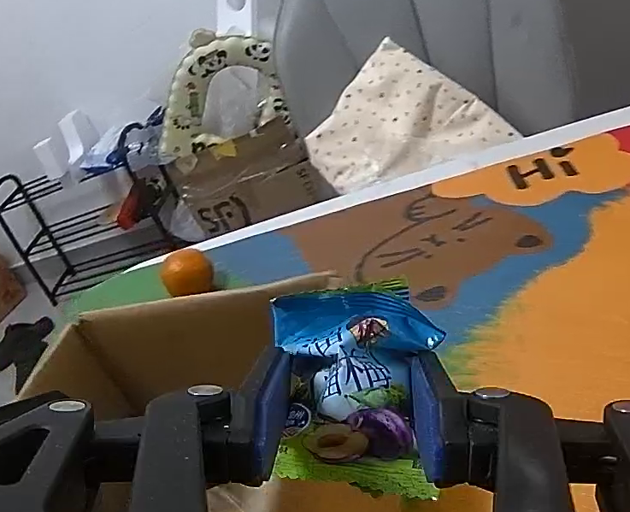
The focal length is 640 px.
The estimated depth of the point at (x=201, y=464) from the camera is 7.9 cm.
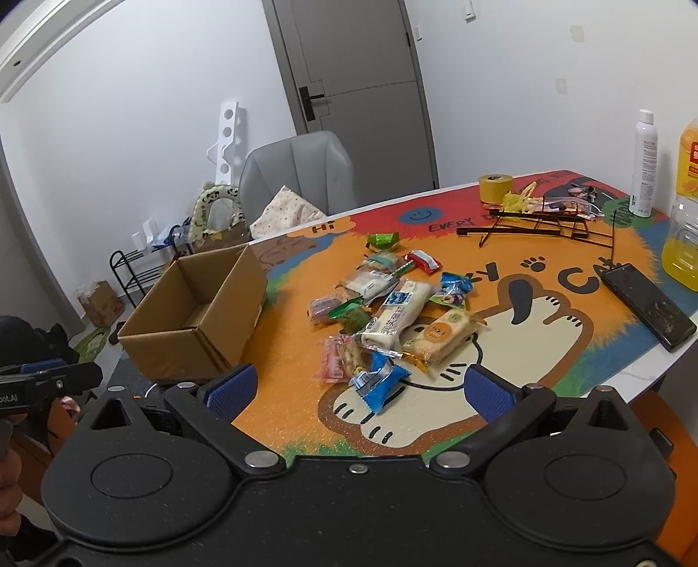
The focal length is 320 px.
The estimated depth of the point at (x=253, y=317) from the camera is 45.2 cm.
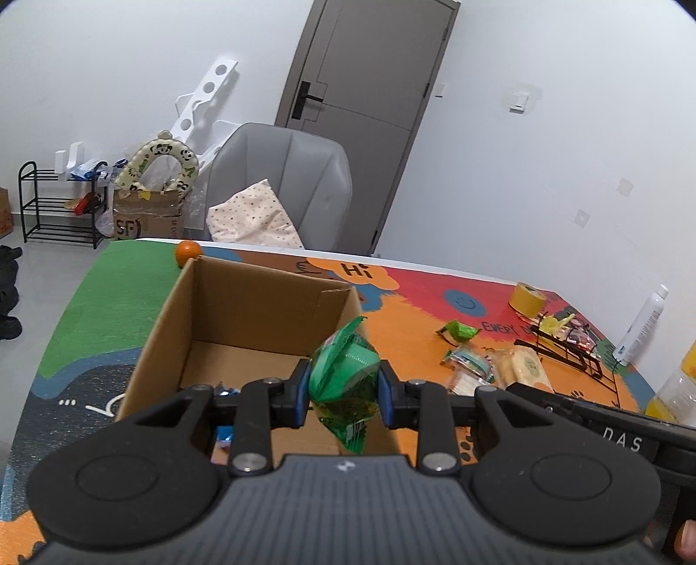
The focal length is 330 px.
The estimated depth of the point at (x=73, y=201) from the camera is 142.9 cm.
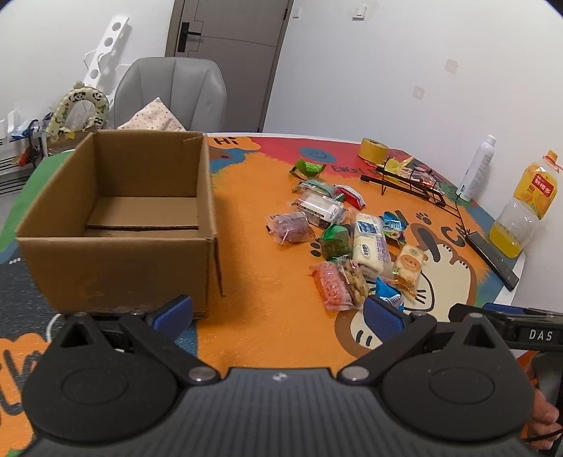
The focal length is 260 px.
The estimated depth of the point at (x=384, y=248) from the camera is 31.5 cm.
